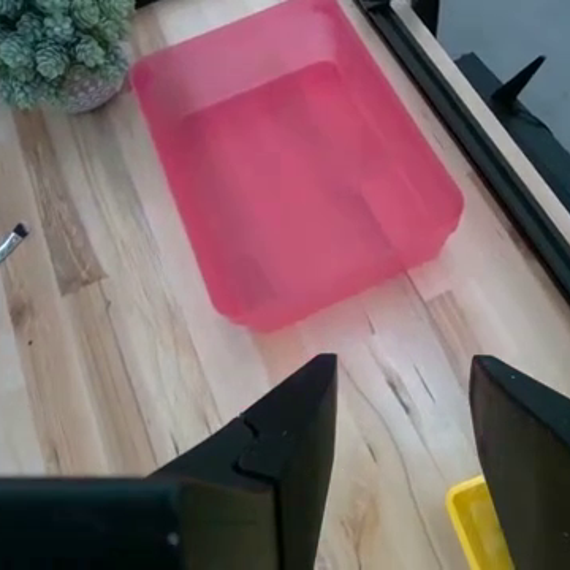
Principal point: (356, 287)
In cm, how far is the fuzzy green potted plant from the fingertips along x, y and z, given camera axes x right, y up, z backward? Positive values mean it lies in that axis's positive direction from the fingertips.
-25.9, 20.5, -28.2
